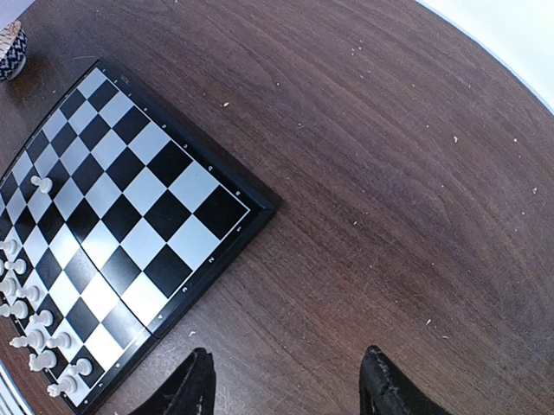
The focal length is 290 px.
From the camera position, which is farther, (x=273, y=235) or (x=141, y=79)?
(x=141, y=79)

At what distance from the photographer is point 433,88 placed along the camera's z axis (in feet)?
0.859

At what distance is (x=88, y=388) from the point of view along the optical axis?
0.190 m

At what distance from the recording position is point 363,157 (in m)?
0.246

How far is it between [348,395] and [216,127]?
0.852ft

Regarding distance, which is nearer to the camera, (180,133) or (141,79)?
(180,133)

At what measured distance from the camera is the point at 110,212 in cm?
22.6

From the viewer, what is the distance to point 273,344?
0.703 ft

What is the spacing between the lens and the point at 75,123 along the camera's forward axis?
0.822 feet

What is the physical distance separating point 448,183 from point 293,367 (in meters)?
0.208

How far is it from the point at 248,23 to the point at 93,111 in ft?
0.640

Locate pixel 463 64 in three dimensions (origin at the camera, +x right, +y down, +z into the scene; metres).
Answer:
(0.212, -0.164, 0.270)

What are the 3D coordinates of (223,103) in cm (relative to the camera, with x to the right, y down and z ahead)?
(-5.5, -9.7, 26.4)

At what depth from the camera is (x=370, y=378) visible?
0.259 feet

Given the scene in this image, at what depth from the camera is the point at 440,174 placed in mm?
241

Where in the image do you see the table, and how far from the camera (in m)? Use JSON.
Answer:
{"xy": [415, 173], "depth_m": 0.242}

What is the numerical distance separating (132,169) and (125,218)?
43 millimetres
